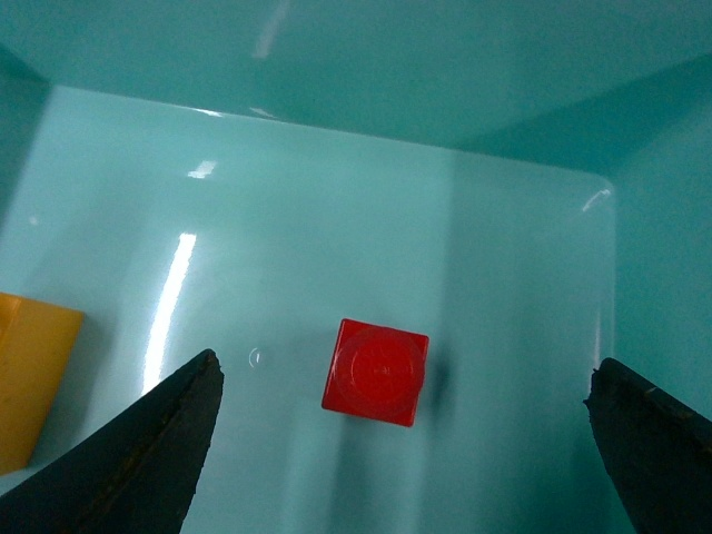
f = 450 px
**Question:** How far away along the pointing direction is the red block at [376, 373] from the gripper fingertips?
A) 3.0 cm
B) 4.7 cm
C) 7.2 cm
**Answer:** A) 3.0 cm

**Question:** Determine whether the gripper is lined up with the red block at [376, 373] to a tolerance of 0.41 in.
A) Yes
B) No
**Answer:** B) No

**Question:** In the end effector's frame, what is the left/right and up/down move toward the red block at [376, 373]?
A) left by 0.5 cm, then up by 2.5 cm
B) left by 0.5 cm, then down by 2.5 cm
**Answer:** B) left by 0.5 cm, then down by 2.5 cm

